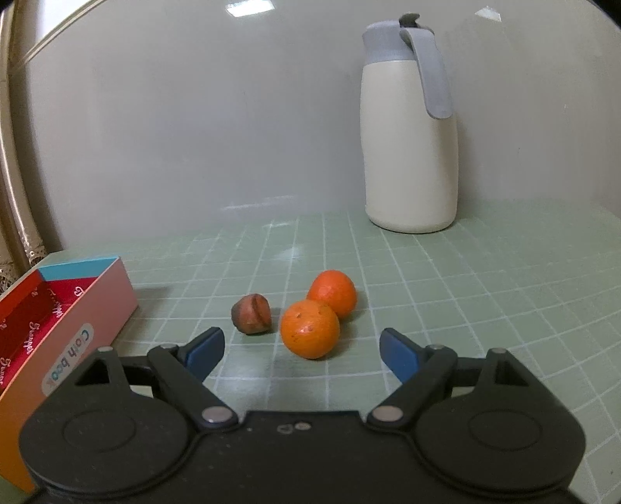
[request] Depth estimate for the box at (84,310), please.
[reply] 18.4 centimeters.
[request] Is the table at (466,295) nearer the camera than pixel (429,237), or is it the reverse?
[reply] The table at (466,295).
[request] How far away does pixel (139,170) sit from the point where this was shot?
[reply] 45.6 centimeters.
